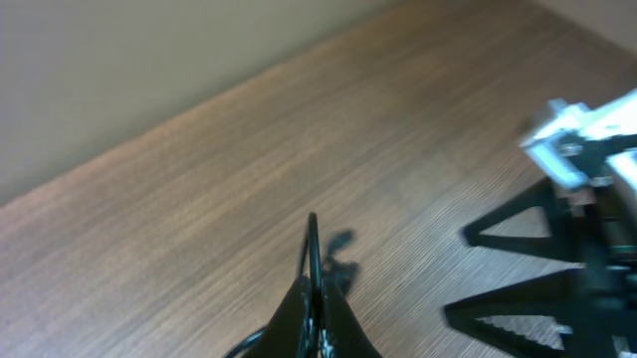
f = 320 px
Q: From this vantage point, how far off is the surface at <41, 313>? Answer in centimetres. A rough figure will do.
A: 33 cm
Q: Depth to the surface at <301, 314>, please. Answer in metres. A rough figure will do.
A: 0.07 m
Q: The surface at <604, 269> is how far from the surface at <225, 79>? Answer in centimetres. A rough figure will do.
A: 50 cm
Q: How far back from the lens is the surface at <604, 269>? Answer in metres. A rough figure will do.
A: 0.14 m
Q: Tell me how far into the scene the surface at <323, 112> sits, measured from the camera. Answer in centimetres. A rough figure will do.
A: 49 cm
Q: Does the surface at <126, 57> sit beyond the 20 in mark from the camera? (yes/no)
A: no
